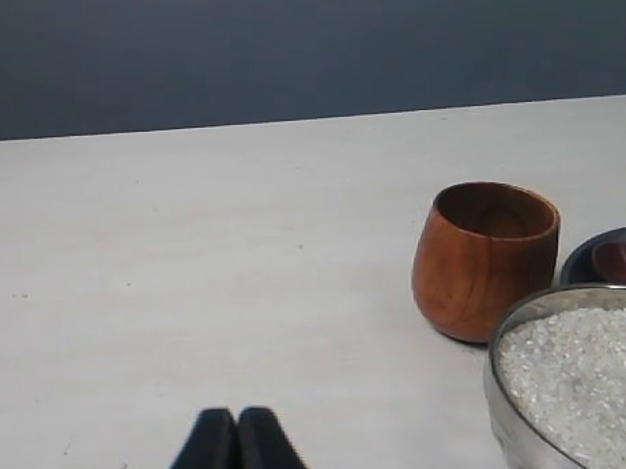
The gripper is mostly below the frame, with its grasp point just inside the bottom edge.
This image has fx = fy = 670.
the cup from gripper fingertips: 27.0 cm
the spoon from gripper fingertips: 40.4 cm
